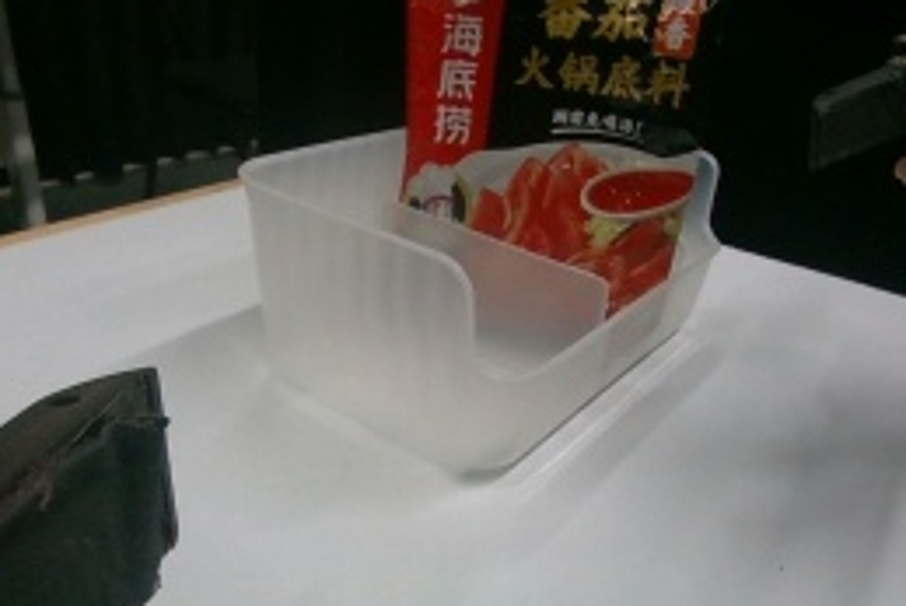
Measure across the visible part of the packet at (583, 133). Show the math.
Actual span ≈ 13.6 cm
Endpoints: (408, 130), (698, 135)
Span in the image = √((698 - 408)² + (135 - 130)²) = 290 px
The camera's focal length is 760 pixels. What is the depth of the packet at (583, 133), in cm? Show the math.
Distance = focal length × actual span / span in the image = 760 × 13.6 / 290 = 35.6 cm
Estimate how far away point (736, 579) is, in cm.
26.9
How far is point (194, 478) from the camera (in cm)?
28.4
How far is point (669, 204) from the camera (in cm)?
35.7
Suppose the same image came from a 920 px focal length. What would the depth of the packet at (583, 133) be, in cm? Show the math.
Distance = focal length × actual span / span in the image = 920 × 13.6 / 290 = 43.1 cm
